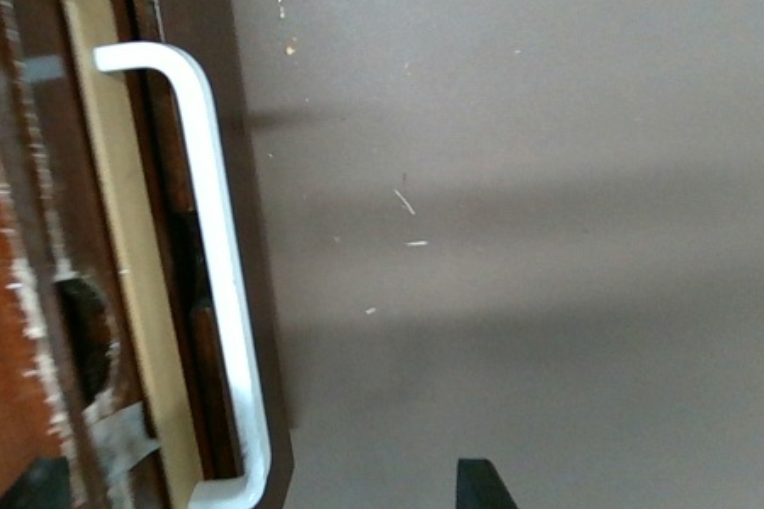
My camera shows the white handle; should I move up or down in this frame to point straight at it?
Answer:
Shift down, then it points at the white handle.
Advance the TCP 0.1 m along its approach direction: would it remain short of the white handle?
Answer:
No
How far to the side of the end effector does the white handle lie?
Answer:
Maybe 0.021 m left.
